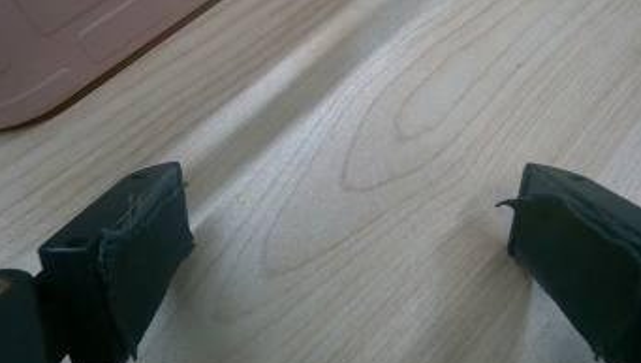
How far off is the surface at column 356, row 130 from whoever took this picture? Report lengths in cm. Digits only.
11.6

Need to know if the surface at column 309, row 117 is further from the camera than the surface at column 156, row 275.
Yes.

How far into the scene is the surface at column 202, row 241, counting from the camera? Report lengths in cm. Digits only.
10.2

Find the distance between the surface at column 506, row 209 and the camera. Report lengths in cm. Digits only.
10.6

